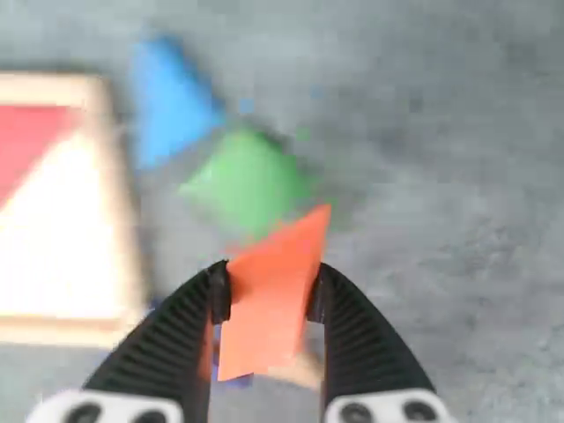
Pushing the red triangle located at x=26, y=140 in a straight line until it touches the green square located at x=246, y=181: which way does the red triangle located at x=26, y=140 travel in the camera's view, left or right?
Right
If the goal is to get the square wooden tray located at x=120, y=237 nearer the photo's vertical midline, should I tap its right or left side?
Left
If the blue triangle located at x=172, y=101 started tipping sideways toward the red triangle located at x=26, y=140, which side of the blue triangle located at x=172, y=101, right or left as the camera sees it, would need a brace?
Left
Would nudging the camera leftward bring the square wooden tray located at x=120, y=237 closer to the middle of the view?
Yes
If you listed the objects in the order a Hebrew reader scans a line, which comes first, the blue triangle located at x=172, y=101 or the orange parallelogram located at x=274, y=256?
The orange parallelogram
